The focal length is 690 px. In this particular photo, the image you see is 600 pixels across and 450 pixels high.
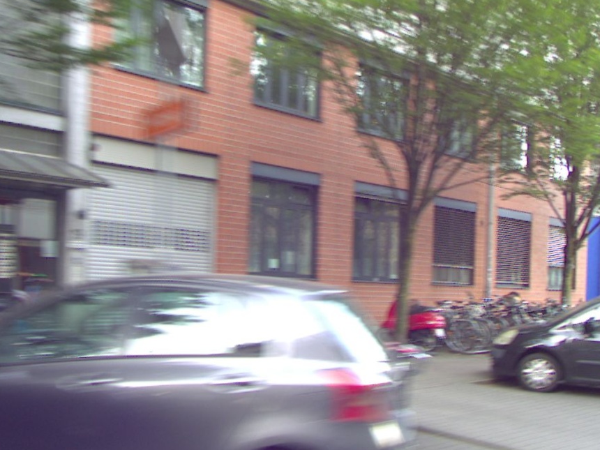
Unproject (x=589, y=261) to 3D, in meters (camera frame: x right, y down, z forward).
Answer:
(10.95, 1.43, 28.17)

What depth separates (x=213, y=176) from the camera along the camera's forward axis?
15.0m

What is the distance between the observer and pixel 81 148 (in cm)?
1260

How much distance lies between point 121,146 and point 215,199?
254 cm

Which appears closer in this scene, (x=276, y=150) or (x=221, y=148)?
(x=221, y=148)

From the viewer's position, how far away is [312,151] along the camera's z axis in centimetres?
1713

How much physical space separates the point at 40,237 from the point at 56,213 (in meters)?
0.79

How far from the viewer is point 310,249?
1749 centimetres

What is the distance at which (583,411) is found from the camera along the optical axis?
28.6ft

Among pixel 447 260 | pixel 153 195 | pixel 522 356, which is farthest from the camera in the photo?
pixel 447 260

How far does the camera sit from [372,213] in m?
18.9

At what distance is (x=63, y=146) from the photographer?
41.4 feet

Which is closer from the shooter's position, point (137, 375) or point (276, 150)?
point (137, 375)

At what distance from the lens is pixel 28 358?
3988mm

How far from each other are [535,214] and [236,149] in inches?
535

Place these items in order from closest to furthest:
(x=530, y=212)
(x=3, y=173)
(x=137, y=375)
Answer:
1. (x=137, y=375)
2. (x=3, y=173)
3. (x=530, y=212)

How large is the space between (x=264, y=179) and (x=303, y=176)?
1125 mm

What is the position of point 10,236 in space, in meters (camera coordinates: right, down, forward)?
(-5.14, 0.18, 11.79)

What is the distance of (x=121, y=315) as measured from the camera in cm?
392

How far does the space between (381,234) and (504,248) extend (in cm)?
509

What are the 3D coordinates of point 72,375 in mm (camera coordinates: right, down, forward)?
(-1319, 833, 3840)

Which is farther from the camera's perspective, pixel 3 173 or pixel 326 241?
pixel 326 241

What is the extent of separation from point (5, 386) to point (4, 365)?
128mm
